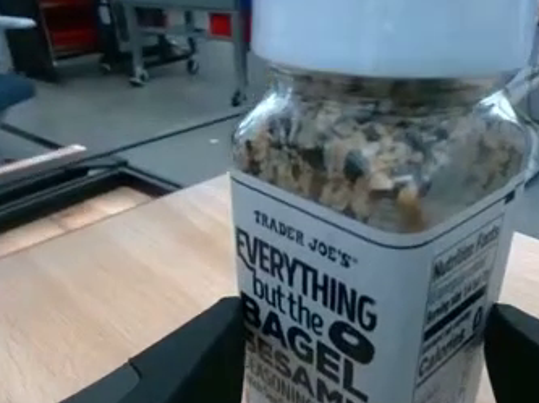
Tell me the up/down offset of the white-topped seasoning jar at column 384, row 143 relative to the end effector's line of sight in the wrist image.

1.6 in up

